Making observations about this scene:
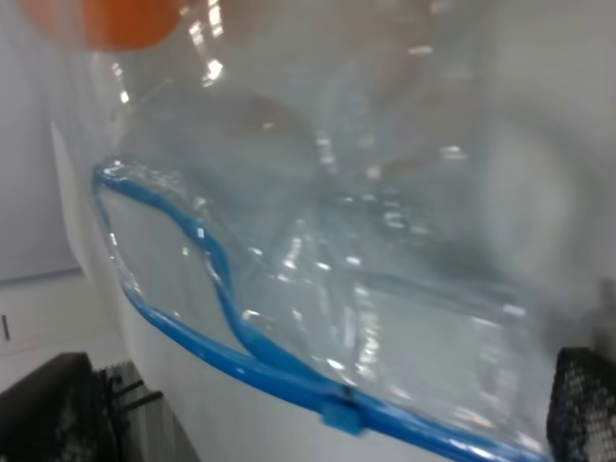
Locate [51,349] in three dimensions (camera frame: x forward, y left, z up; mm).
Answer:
(1271, 535, -247)

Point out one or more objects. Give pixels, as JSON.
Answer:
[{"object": "zipper", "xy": [219, 263]}]

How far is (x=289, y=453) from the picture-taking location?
0.940ft

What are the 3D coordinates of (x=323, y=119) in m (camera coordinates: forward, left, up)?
(0.190, -0.005, 0.035)

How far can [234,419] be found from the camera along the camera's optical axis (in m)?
0.351

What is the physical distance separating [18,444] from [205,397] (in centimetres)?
31.7

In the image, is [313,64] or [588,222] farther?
[313,64]

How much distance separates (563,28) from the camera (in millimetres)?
125

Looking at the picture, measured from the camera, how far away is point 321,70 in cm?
18.6

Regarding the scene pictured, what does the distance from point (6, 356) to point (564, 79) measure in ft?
4.371

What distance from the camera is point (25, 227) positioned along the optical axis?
886mm

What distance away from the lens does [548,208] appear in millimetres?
134

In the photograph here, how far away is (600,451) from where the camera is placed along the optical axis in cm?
10.4

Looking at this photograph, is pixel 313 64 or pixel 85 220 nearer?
pixel 313 64

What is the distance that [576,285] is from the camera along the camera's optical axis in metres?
0.130

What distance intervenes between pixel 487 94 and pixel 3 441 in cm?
11.9

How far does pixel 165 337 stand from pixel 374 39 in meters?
0.351

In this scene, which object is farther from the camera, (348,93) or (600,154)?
(348,93)
